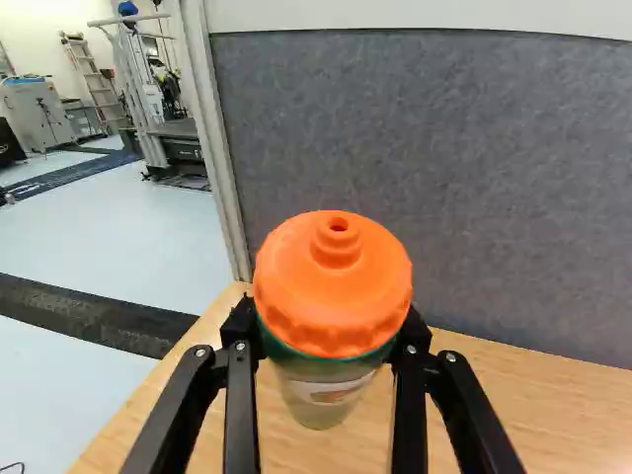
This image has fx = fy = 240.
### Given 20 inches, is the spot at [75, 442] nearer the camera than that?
No.

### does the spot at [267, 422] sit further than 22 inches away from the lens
No.

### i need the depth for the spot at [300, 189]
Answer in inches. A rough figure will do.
17 inches.

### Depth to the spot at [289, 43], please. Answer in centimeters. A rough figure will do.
31 centimeters.

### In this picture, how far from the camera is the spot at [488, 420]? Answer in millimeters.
90 millimeters.

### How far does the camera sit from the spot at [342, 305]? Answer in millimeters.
84 millimeters.

